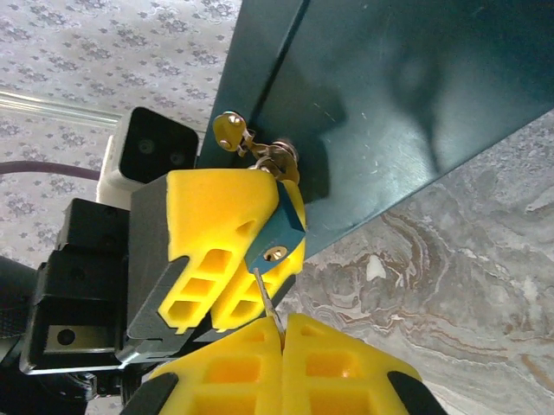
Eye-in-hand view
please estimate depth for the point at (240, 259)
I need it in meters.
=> It's 0.115 meters away.
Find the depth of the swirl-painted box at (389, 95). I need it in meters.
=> It's 0.088 meters away.
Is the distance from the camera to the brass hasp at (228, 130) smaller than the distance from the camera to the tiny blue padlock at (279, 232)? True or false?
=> false
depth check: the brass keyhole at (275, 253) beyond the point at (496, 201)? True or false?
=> false
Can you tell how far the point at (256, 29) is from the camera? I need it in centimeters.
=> The point at (256, 29) sits about 9.7 centimeters away.
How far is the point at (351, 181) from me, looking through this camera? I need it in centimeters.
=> Roughly 11.7 centimeters from the viewpoint.
